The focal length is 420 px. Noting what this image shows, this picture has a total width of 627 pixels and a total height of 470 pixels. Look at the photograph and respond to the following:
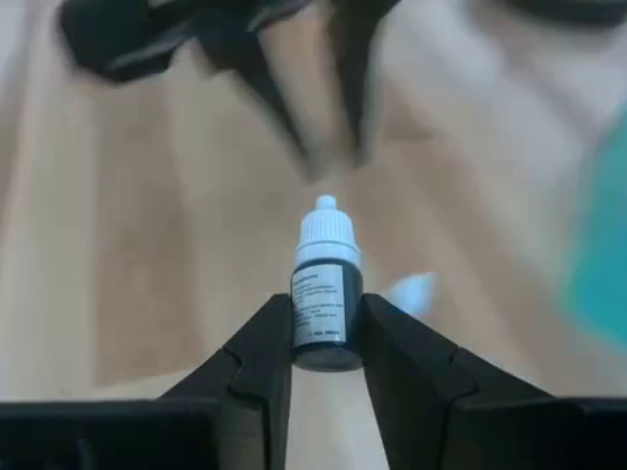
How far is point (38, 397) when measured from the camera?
0.513ft

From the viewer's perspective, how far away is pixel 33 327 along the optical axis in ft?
0.566

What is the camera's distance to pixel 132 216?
21.2 cm

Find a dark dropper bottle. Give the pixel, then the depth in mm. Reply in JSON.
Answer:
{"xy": [325, 299], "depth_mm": 98}

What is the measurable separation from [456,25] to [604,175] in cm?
17.8

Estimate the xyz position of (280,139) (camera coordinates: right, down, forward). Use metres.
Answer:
(-0.021, -0.058, 0.257)

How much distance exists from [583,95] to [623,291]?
0.189 m

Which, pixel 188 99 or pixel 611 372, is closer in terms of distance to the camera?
pixel 611 372

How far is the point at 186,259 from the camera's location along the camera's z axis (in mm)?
200

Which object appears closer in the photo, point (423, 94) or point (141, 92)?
point (141, 92)

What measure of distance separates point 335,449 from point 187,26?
175 mm

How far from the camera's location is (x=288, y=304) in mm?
99

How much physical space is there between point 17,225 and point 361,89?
0.591ft

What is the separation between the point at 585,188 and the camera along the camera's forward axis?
0.257 meters

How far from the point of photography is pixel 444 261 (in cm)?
21.5

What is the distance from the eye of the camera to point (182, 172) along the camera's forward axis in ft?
0.765

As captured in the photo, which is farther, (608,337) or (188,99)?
(188,99)

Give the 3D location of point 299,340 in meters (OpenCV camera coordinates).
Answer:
(-0.003, 0.024, 0.096)
